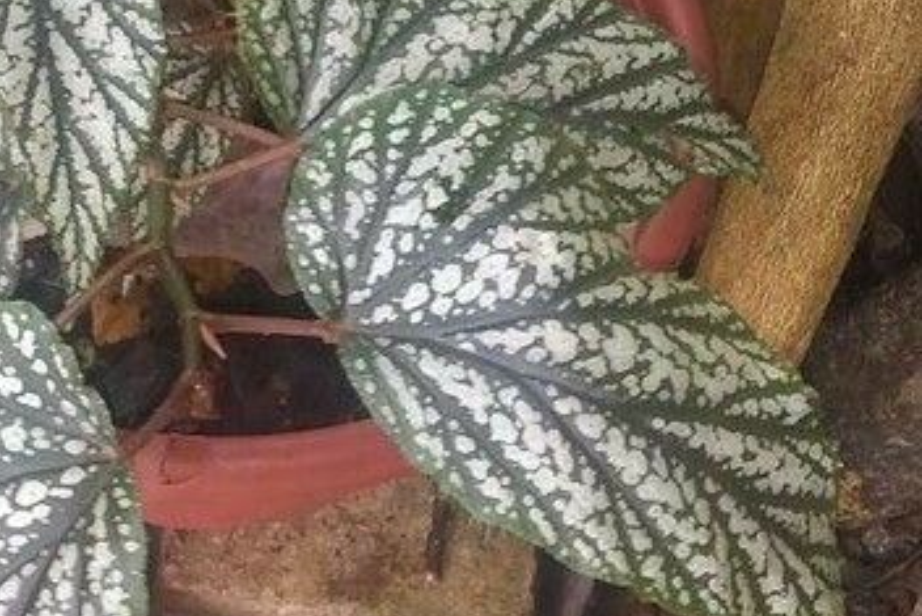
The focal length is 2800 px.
Which is closer: the surface at (480,462), the mossy brick at pixel (354,583)? the surface at (480,462)
Which is closer: the surface at (567,357), the surface at (184,465)? the surface at (567,357)
From this vantage point, how far off is the surface at (719,423) (inches)? approximately 23.0 in
What's the 3D distance the surface at (184,465) to the mossy brick at pixel (354,583) (inches)? approximately 4.1 in
